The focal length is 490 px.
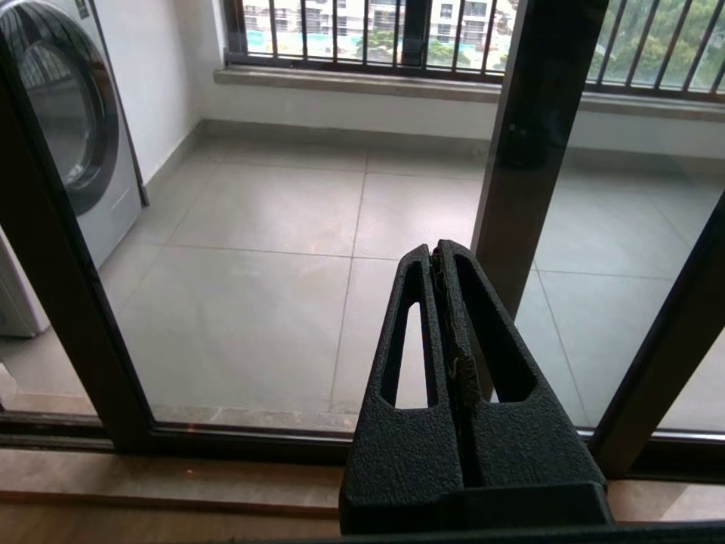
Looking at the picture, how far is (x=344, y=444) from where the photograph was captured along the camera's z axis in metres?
0.931

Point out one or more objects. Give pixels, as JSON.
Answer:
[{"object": "dark stile", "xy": [521, 152]}, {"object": "glass", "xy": [273, 249]}]

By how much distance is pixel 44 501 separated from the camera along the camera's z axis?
92.5 cm

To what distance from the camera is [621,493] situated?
3.146 feet

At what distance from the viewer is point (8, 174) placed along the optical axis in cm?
60.1

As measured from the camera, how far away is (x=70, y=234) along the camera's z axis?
26.06 inches

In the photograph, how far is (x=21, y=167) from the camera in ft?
1.946

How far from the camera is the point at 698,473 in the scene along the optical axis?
1.000 meters
